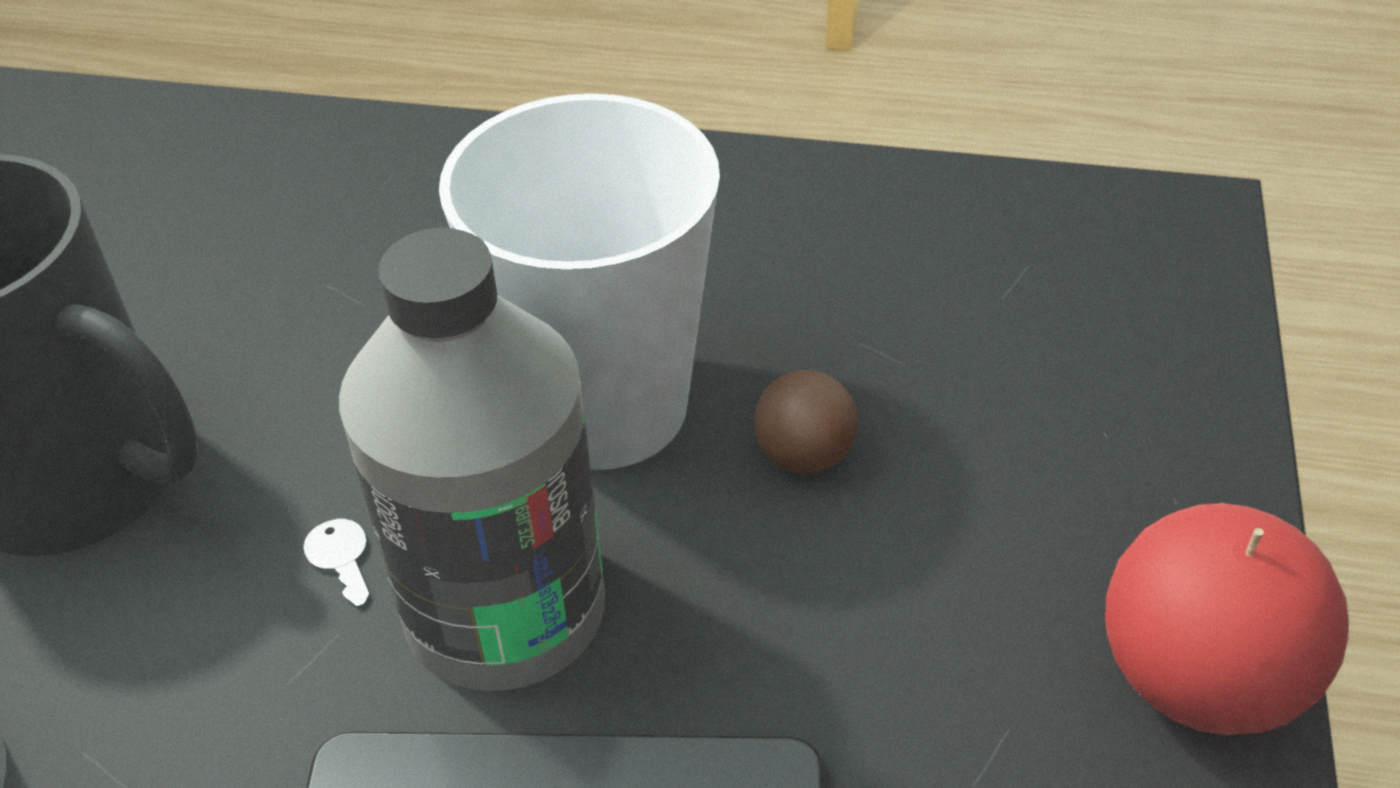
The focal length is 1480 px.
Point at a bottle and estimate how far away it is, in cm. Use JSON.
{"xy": [475, 470], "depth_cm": 40.4}
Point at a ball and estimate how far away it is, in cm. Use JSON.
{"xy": [805, 421], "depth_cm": 51.5}
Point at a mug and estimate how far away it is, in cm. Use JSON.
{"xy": [69, 385], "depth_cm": 48.2}
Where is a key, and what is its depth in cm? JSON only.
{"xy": [340, 556], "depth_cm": 51.6}
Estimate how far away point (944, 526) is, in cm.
52.3
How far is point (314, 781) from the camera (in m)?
0.45
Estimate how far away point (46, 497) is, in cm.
50.4
